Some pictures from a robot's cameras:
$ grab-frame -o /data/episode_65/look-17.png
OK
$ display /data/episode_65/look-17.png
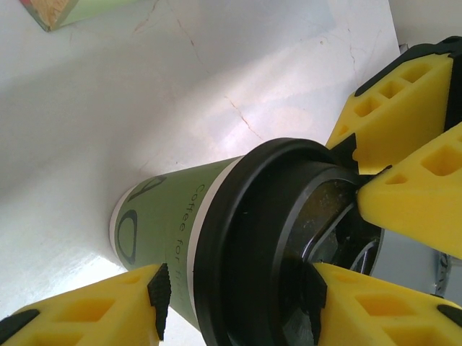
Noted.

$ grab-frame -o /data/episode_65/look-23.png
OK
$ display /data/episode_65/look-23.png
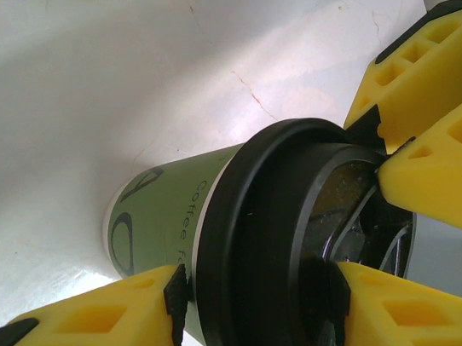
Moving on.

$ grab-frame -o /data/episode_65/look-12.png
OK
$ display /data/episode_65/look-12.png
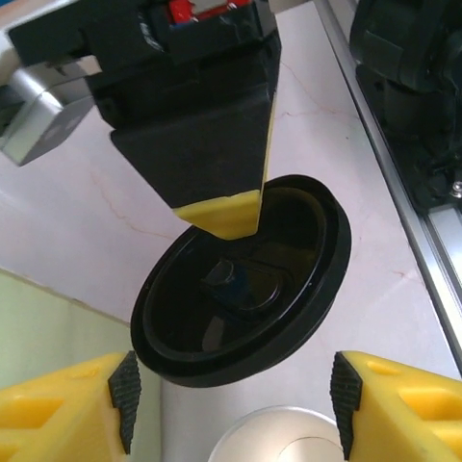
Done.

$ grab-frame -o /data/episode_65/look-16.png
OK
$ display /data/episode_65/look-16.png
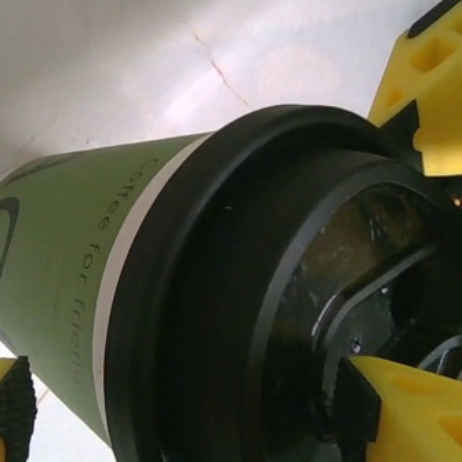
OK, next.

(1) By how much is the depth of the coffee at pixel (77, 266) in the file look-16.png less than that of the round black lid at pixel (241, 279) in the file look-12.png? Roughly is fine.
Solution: 6 cm
